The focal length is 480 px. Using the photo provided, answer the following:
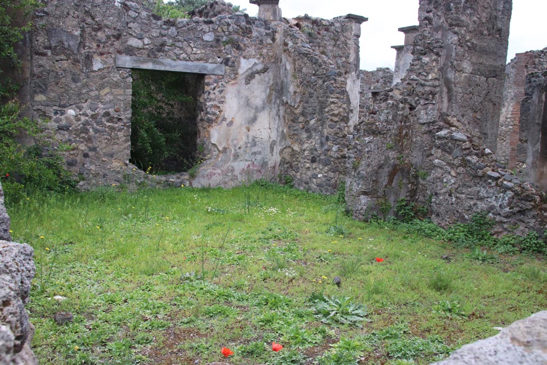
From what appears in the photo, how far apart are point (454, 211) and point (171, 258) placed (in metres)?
3.37

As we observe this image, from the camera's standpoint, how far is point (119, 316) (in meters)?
3.39

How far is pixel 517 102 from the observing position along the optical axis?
14984 mm

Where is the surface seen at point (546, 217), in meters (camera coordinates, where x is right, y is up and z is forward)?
(2.91, -0.37, 5.18)

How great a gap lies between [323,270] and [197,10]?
840cm

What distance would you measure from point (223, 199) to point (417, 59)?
354 cm

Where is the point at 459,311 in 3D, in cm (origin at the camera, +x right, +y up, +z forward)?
(140, -97, 364)

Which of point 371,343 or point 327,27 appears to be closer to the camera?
point 371,343

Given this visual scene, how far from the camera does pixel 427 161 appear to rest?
6191mm

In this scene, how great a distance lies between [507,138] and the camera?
14.9m

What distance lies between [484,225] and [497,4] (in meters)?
4.19

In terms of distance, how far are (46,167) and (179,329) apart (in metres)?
4.90

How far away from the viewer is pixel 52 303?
3.53 meters

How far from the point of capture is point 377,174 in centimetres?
633

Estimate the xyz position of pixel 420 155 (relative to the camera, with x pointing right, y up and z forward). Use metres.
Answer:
(1.90, 0.35, 6.27)

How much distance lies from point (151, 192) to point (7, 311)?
637 cm

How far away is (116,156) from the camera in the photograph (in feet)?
26.3

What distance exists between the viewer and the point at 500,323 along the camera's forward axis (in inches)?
137

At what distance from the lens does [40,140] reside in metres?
7.34

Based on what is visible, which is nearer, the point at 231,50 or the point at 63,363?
the point at 63,363

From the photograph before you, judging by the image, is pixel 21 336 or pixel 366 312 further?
pixel 366 312

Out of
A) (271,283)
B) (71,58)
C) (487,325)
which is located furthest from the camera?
(71,58)

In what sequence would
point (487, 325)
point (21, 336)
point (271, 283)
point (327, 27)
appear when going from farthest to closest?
point (327, 27), point (271, 283), point (487, 325), point (21, 336)
